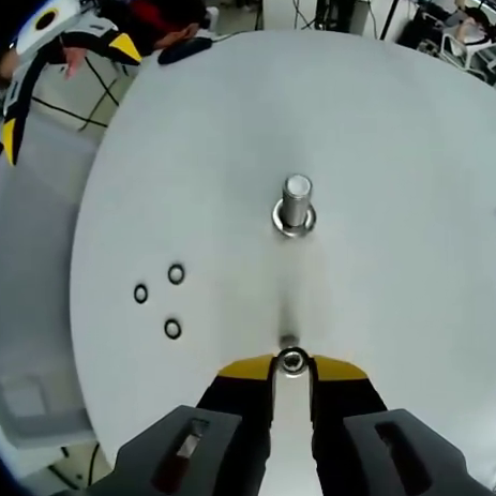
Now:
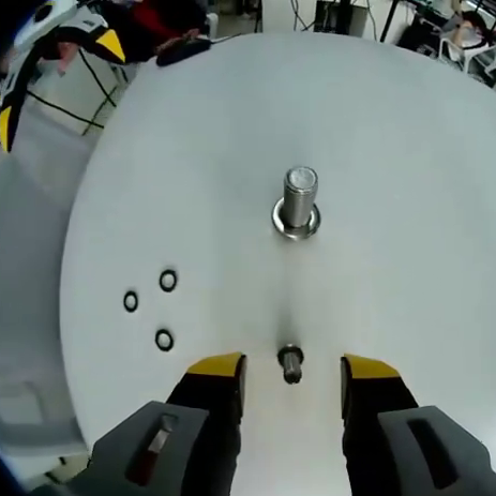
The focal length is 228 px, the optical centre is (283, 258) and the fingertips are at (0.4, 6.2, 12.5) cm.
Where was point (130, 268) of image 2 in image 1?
[137, 262]
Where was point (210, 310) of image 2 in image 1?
[216, 302]
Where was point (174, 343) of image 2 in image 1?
[182, 332]
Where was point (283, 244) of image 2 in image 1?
[282, 242]
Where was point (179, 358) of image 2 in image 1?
[187, 346]
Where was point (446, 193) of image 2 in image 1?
[438, 193]
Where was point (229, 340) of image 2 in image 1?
[234, 331]
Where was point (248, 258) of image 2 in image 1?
[249, 255]
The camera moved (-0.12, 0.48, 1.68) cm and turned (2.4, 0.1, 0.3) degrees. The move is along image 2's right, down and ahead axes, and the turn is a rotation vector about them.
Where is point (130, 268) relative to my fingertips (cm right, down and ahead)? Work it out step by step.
Match in image 1: (137, 262)
Lens distortion: too large to triangulate
Depth ≈ 17.5 cm
Right of the camera ≈ -14.1 cm
Down from the camera ≈ 0.9 cm
From the fingertips = (right, down, depth) − fingertips = (-14.1, 0.9, 17.5) − (0.4, 6.2, 12.5) = (-14.5, -5.3, 5.0) cm
Between the fingers? no
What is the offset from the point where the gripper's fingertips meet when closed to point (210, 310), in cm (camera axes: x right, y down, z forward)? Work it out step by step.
Match in image 1: (216, 302)
Lens distortion: small
Corrected for the turn = (216, 302) rotated by (-2.4, -0.1, -0.3) degrees = (215, 312)
Disparity in x = 215 − 210 = 5 px, too small to triangulate
Depth ≈ 16.8 cm
Right of the camera ≈ -5.7 cm
Down from the camera ≈ 4.0 cm
From the fingertips = (right, down, depth) − fingertips = (-5.7, 4.0, 16.8) − (0.4, 6.2, 12.5) = (-6.1, -2.2, 4.3) cm
Between the fingers? no
